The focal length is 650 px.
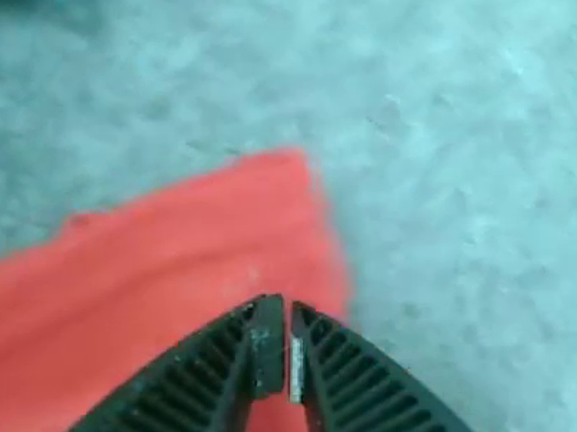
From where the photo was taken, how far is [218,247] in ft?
0.516

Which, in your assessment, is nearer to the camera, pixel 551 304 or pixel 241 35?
pixel 241 35

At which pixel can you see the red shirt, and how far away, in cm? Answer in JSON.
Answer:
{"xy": [72, 294], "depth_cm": 14.7}

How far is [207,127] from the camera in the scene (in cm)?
17.1

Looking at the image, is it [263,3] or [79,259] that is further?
[263,3]

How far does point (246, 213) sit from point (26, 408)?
0.211 feet

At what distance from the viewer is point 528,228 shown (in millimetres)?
200

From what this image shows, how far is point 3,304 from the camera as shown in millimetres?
143

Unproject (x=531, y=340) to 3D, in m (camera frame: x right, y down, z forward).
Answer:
(0.075, 0.038, 0.196)

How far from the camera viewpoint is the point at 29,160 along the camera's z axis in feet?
0.513

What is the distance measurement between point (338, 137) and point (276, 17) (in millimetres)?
37

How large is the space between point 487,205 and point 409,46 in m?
0.054

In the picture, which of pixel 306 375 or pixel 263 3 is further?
pixel 263 3

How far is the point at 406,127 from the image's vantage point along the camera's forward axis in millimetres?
191

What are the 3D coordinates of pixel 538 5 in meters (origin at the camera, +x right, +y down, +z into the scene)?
(0.084, -0.071, 0.213)

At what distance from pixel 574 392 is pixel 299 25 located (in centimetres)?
14.0

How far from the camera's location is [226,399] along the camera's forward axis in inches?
4.03

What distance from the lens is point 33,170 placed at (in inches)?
6.15
